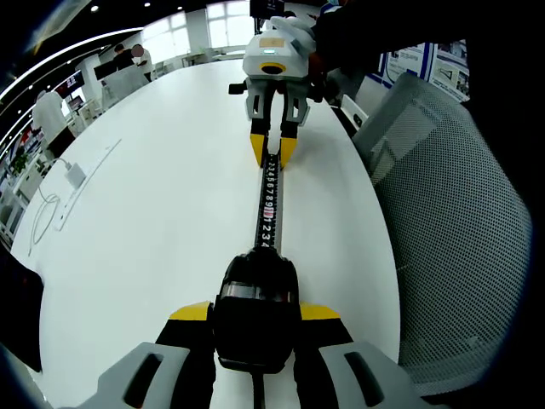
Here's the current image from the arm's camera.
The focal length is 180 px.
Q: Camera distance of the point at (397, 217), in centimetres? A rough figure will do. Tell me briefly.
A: The point at (397, 217) is at a depth of 21 cm.
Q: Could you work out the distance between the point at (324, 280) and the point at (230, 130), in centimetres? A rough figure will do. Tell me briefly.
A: The distance of the point at (324, 280) from the point at (230, 130) is about 31 cm.
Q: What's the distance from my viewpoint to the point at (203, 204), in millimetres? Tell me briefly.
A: Looking through the camera, the point at (203, 204) is about 223 mm away.
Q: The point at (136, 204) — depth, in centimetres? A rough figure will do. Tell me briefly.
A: From where the picture was taken, the point at (136, 204) is about 23 cm away.
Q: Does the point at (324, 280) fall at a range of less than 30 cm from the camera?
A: Yep.
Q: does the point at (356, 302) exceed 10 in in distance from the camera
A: Nope.
